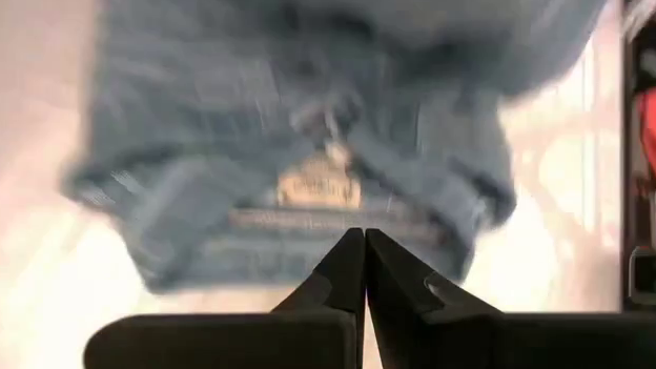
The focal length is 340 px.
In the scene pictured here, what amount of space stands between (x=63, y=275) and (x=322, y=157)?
5.81 inches

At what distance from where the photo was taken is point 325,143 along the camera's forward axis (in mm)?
224

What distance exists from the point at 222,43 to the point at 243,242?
0.122 m

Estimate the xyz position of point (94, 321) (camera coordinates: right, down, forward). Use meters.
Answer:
(-0.109, 0.064, 0.158)

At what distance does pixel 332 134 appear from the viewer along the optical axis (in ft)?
0.746

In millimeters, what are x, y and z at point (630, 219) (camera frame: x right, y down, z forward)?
(284, 33, 313)

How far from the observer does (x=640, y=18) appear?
16.02 inches

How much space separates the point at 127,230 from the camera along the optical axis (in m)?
0.168

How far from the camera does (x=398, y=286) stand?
6.8 cm

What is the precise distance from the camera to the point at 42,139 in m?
0.169

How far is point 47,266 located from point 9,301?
0.061 feet

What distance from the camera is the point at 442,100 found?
270 millimetres

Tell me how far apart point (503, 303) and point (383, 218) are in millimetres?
113

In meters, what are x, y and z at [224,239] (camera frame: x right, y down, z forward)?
(-0.056, 0.030, 0.184)

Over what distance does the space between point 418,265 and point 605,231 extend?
31.9 cm

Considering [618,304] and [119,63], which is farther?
[618,304]

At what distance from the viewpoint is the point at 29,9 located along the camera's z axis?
183mm

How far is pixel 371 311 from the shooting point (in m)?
0.093

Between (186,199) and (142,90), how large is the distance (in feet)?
0.214

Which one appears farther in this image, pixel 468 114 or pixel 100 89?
pixel 468 114

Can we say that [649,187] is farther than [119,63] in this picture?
Yes
